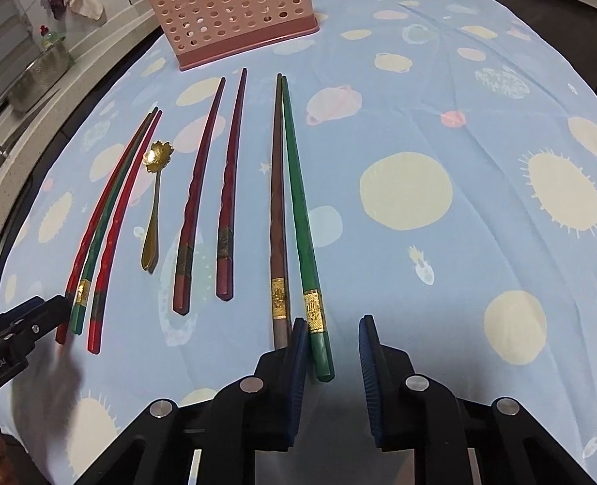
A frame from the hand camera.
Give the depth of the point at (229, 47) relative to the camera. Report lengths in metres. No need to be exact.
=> Approximately 0.30 metres.
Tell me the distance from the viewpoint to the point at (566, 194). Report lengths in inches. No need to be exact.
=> Approximately 5 inches.
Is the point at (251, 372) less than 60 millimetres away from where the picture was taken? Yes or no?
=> No.
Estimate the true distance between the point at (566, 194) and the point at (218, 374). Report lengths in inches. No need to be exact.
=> Approximately 9 inches.
